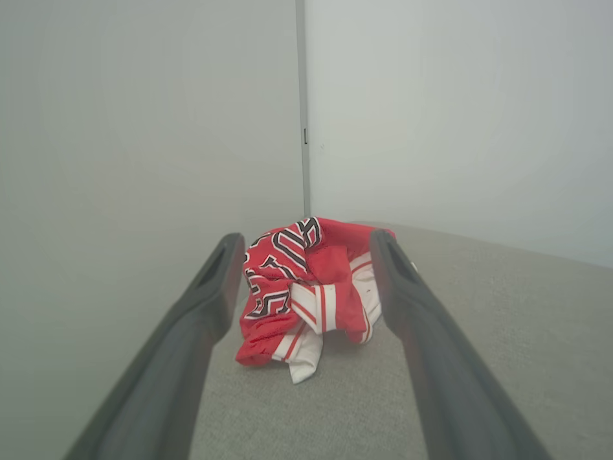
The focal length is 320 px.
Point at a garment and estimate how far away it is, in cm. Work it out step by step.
Pixel: (308, 267)
Endpoints: (305, 378), (317, 217)
Size in pixels = √((317 − 305)² + (378 − 217)²) = 161 px
Actual size ≈ 15.6 cm
Distance = focal length × actual size ÷ size in pixels = 320 × 15.6 ÷ 161 = 31.0 cm
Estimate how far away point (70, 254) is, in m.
0.361
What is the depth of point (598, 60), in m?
0.472
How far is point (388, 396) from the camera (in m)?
0.255
